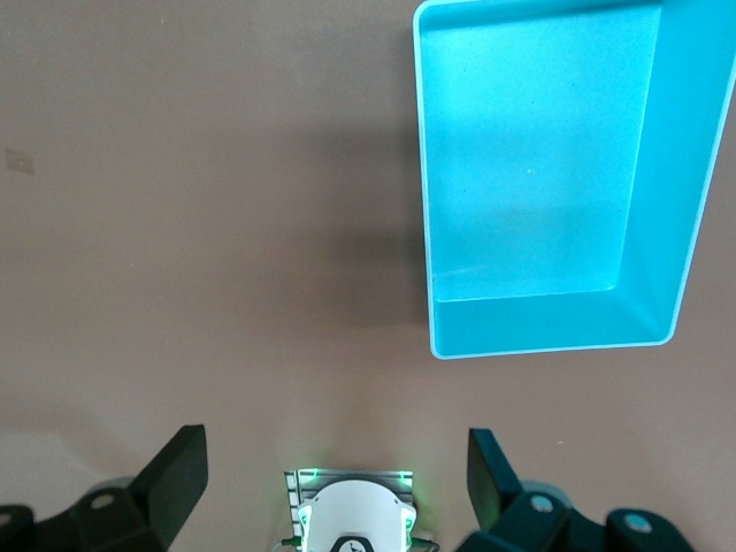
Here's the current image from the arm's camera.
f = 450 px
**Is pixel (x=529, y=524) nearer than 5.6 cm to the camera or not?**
Nope.

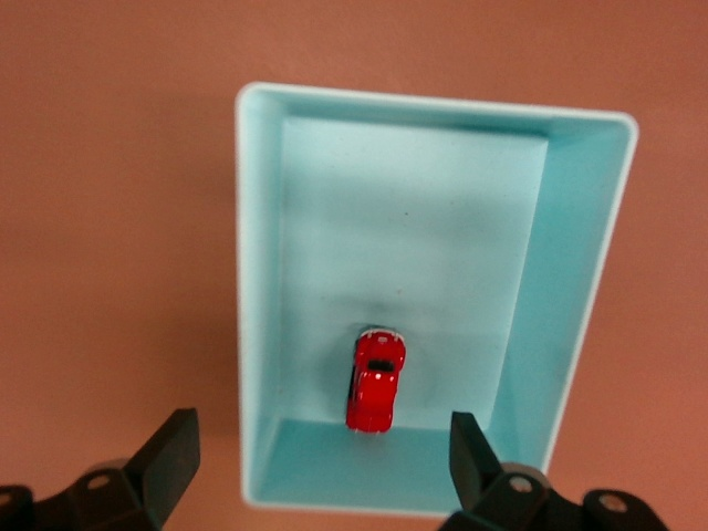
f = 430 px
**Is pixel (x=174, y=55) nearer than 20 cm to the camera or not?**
Nope.

